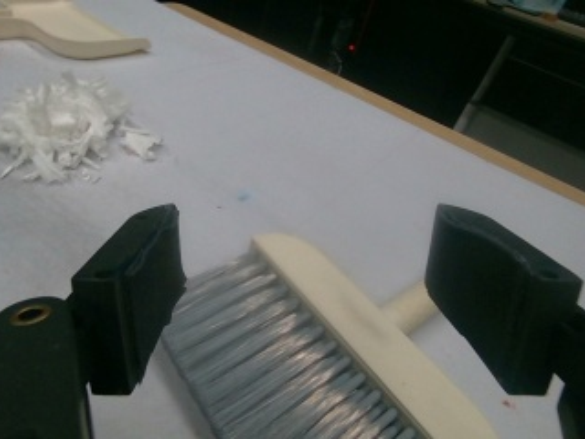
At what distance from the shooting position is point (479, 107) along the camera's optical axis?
1615 mm

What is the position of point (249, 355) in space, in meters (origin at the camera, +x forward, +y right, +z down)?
(0.189, -0.021, 0.065)

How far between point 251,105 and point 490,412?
33.0cm

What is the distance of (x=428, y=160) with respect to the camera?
0.413m

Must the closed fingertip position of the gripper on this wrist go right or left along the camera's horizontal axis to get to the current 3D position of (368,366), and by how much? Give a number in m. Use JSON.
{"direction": "right", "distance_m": 0.033}

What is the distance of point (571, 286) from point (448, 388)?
0.148 metres

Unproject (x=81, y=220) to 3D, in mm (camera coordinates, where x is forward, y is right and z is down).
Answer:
(233, -127, 1)

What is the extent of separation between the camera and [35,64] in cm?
36.5

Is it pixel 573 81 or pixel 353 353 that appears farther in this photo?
pixel 573 81

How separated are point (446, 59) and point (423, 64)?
109 millimetres

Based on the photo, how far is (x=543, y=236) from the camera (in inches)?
14.04

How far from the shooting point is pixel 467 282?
0.283ft

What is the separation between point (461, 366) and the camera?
0.741 feet

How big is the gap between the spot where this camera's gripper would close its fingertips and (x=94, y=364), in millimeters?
62

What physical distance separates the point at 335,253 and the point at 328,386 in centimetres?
10.1

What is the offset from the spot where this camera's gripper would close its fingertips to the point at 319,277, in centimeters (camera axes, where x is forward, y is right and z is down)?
(11.8, 1.2, 2.7)

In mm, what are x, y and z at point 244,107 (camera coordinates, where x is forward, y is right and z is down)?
(402, -50, -114)

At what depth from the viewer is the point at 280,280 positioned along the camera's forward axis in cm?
22.9

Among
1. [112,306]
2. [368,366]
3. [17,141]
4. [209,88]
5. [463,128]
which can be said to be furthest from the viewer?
[463,128]

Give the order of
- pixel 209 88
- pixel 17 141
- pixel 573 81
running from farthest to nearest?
1. pixel 573 81
2. pixel 209 88
3. pixel 17 141

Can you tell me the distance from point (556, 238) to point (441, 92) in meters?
1.531

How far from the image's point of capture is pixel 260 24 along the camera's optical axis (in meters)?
1.585

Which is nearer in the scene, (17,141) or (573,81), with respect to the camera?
(17,141)

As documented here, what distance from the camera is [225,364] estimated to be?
0.182 m

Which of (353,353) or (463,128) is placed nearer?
(353,353)

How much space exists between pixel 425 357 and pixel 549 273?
15.1 centimetres

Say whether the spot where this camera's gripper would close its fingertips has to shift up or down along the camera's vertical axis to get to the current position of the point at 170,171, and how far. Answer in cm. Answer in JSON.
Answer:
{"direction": "up", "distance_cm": 4.3}
